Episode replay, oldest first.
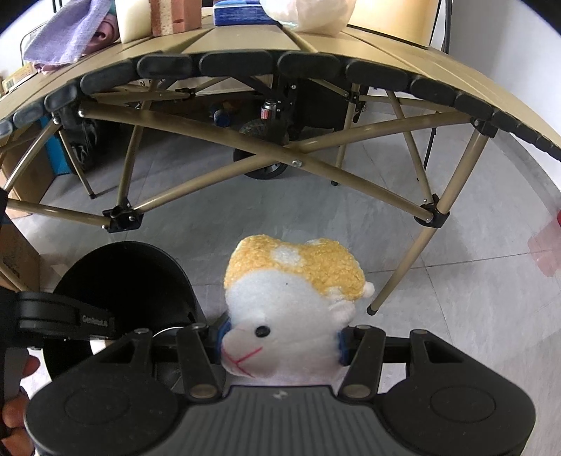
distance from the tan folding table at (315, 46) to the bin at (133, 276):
36.2 centimeters
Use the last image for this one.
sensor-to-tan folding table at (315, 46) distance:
9.7 centimeters
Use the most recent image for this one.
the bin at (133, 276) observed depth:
33.7 centimeters
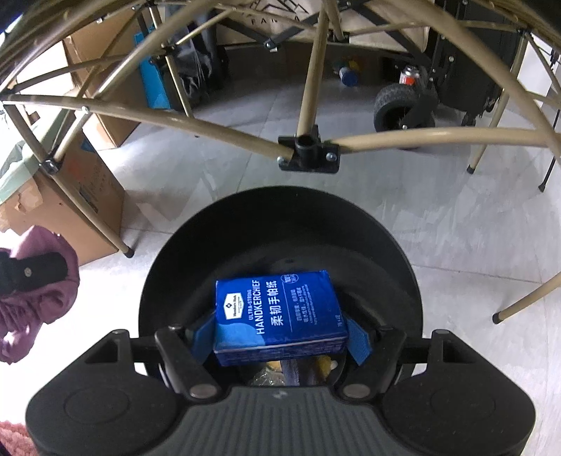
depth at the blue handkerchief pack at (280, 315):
12.4 centimeters
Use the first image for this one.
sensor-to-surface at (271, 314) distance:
10.6 centimeters
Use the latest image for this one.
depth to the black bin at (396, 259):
19.6 centimeters
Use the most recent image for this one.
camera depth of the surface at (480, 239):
48.4 centimeters
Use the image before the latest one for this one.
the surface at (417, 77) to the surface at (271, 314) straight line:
12.7 centimeters
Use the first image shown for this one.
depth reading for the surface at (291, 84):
55.7 centimeters
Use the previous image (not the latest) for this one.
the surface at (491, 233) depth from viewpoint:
73.2 centimeters
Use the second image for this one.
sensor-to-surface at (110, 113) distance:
17.0 centimeters
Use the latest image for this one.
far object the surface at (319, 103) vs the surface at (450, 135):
the surface at (319, 103)
